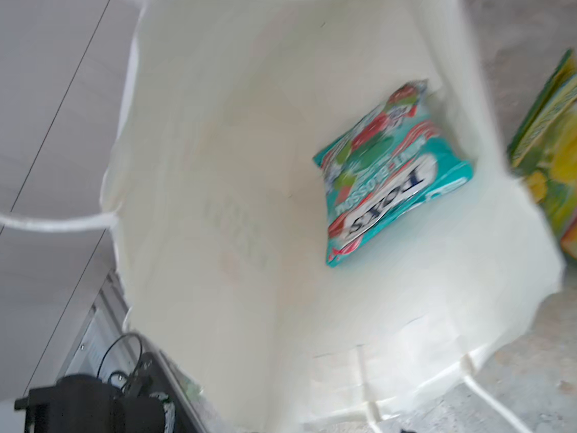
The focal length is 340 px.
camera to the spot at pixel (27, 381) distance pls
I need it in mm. about 651 mm
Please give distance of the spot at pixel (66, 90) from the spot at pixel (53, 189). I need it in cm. about 13.7 cm
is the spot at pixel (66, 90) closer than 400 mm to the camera no
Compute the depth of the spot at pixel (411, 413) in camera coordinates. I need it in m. about 0.256 m
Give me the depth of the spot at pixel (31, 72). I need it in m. about 0.522 m
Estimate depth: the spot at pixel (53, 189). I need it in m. about 0.576 m
